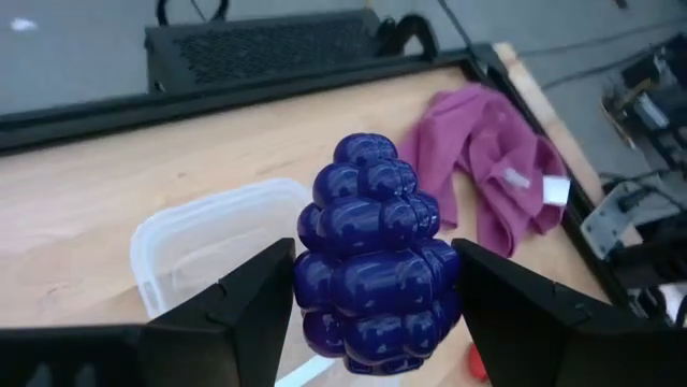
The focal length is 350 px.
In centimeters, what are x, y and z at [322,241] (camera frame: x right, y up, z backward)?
(-0.6, -1.2, -9.1)

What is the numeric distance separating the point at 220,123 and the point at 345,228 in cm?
25.4

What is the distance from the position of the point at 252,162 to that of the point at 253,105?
0.200 ft

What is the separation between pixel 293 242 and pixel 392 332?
38 mm

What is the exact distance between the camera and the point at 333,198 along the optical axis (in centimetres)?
9.6

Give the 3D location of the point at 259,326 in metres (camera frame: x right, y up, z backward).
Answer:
(-0.018, -0.026, -0.070)

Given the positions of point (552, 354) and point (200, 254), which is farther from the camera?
point (200, 254)

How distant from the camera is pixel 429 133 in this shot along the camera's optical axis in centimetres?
37.9

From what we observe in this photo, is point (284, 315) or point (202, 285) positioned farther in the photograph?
point (202, 285)

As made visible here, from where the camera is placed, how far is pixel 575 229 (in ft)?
1.512

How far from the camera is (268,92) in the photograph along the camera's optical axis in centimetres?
32.7

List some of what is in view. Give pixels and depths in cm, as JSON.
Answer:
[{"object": "purple cloth", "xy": [497, 177], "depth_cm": 39.3}]

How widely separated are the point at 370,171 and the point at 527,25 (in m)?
2.804

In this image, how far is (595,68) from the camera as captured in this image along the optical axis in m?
2.469

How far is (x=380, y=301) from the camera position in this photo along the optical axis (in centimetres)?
8.3

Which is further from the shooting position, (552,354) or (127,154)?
(127,154)

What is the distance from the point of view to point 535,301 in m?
0.067

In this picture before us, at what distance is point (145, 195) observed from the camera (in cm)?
25.5
